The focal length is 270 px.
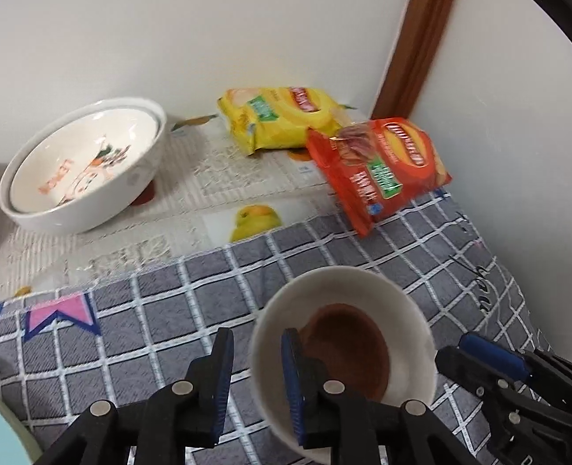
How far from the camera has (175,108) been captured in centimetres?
33.7

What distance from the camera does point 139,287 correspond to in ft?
0.630

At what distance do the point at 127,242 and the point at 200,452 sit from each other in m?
0.184

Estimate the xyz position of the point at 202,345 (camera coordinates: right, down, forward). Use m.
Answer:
(-0.060, 0.081, 0.178)

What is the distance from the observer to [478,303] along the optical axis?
0.228 m

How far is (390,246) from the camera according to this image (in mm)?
272

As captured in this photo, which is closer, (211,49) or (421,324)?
(421,324)

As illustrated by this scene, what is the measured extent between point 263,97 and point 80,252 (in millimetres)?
269

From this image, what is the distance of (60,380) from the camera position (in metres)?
0.130

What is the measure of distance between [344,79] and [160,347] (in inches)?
19.78

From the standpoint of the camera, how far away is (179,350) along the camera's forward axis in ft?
0.564

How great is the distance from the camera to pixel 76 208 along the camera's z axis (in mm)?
164

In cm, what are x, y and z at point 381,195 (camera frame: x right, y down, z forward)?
(9.4, -3.7, 25.3)

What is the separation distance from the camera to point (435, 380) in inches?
5.33

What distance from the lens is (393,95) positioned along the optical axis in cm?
47.3

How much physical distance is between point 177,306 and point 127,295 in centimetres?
4.3

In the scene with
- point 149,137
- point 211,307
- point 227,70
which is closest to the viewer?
point 211,307

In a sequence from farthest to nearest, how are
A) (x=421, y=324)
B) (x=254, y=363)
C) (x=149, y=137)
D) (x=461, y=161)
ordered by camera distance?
(x=461, y=161), (x=149, y=137), (x=421, y=324), (x=254, y=363)

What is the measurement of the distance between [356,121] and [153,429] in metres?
0.474

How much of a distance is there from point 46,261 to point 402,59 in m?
0.629

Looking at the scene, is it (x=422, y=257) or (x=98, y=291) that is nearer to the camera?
(x=98, y=291)

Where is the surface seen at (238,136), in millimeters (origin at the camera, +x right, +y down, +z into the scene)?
(-54, -116, 308)

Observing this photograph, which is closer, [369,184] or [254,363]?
[254,363]
